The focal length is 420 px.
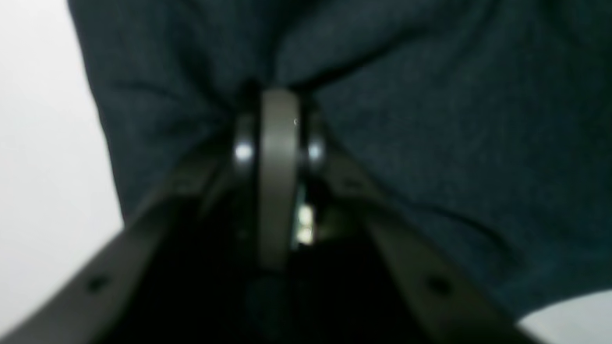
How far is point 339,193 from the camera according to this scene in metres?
0.088

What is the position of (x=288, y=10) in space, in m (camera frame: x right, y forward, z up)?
(-0.005, 0.118, 0.046)

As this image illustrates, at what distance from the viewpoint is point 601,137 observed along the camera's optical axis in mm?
152

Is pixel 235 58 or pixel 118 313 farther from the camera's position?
pixel 235 58

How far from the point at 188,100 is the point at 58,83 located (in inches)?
1.45

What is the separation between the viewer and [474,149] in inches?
5.59

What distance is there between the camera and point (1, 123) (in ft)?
0.368

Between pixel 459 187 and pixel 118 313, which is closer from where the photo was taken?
pixel 118 313

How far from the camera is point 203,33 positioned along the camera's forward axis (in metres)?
0.113

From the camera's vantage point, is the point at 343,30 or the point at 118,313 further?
the point at 343,30

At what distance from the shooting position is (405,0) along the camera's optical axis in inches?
4.90

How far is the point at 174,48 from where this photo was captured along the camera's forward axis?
0.112 m

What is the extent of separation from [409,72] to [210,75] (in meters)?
0.061

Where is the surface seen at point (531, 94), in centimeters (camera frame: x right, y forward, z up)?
(7.2, 14.2, 2.5)

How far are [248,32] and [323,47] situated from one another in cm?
2.3

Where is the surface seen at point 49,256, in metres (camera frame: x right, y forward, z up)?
(-0.080, 0.127, -0.026)

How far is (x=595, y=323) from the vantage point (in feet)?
0.644

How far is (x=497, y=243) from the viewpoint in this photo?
0.506ft

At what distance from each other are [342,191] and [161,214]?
36 mm

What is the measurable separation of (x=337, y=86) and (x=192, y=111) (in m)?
0.046

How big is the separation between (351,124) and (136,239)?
0.268 ft
